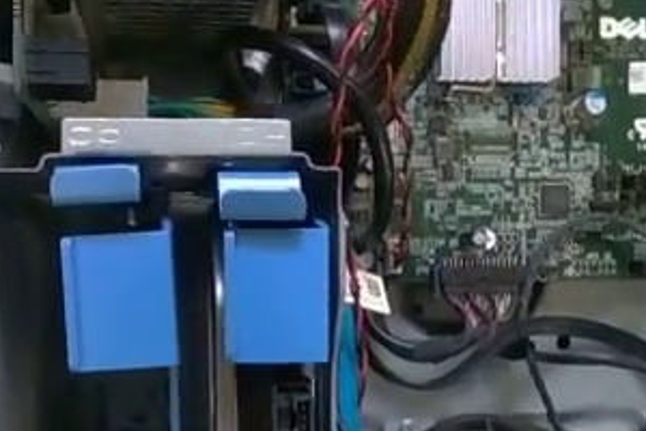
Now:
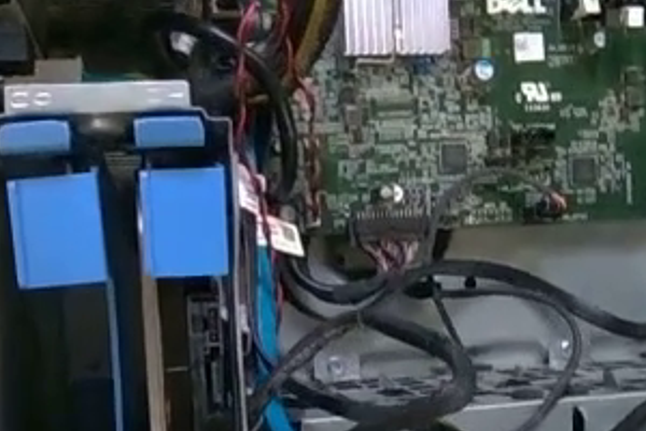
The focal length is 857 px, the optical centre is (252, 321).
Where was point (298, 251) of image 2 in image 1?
[383, 308]
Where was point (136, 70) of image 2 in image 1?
[207, 92]
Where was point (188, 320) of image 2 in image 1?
[273, 414]
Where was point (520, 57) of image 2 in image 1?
[634, 88]
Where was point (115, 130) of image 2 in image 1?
[193, 175]
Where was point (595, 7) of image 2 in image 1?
out of view
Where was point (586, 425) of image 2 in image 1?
out of view
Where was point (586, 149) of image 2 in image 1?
out of view
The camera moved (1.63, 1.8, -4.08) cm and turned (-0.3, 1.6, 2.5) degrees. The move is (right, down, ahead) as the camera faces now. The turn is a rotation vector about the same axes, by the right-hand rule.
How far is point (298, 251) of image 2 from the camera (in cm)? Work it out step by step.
Match in image 1: (383, 308)
Lens distortion: small
Without the rotation = (383, 308) rotated by (0.3, -1.6, -2.5) degrees = (358, 298)
Disparity in x = 358 - 298 = 60 px
Pixels from centre = 358 - 252 = 106 px
Depth = (focal length * move right - pixels from centre * move ahead) / disparity = (857 * 1.63 - 106 * (-4.08)) / 60 = (1396.91 - (-432.48)) / 60 = 1829.39 / 60 = 30.5 cm
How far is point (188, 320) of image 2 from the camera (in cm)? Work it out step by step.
Match in image 1: (273, 414)
Lens distortion: small
Without the rotation = (273, 414) rotated by (0.3, -1.6, -2.5) degrees = (253, 409)
Disparity in y = 409 - 320 = 89 px
Pixels from centre = 409 - 321 = 88 px
Depth = (focal length * move down - pixels from centre * move ahead) / disparity = (857 * 1.8 - 88 * (-4.08)) / 89 = (1542.6 - (-359.04)) / 89 = 1901.64 / 89 = 21.4 cm
